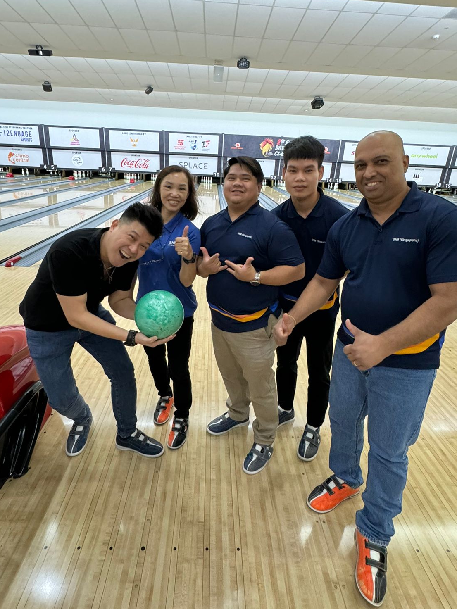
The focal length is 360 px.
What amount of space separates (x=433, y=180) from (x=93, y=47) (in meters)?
13.6

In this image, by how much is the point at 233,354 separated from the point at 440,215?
953mm

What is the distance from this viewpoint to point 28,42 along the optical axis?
4940 mm

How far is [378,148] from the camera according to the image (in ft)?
3.25

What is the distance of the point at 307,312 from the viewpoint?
54.1 inches

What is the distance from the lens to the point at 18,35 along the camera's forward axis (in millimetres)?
4704

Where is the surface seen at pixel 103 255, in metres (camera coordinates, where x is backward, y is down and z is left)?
(-1.28, -0.18, 0.45)

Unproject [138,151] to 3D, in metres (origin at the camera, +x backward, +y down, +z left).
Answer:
(-13.56, -6.04, 3.55)

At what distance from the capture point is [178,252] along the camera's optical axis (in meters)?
1.42

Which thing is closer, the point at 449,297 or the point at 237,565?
the point at 449,297

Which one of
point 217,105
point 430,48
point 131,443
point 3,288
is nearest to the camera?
point 131,443

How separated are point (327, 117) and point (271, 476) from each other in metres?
12.5

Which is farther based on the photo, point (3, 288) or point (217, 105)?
point (217, 105)

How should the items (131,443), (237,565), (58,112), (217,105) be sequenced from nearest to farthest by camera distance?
1. (237,565)
2. (131,443)
3. (217,105)
4. (58,112)

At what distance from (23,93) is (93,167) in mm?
3765

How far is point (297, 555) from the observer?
136 centimetres

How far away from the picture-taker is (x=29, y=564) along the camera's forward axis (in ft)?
4.17

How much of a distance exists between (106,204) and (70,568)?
814 cm

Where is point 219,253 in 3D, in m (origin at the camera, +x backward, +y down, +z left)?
(-1.44, -0.21, 0.04)

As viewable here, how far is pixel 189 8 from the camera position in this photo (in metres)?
3.79

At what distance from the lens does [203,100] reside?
9667 millimetres

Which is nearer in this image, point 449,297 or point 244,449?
point 449,297

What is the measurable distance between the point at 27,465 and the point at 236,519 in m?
0.92
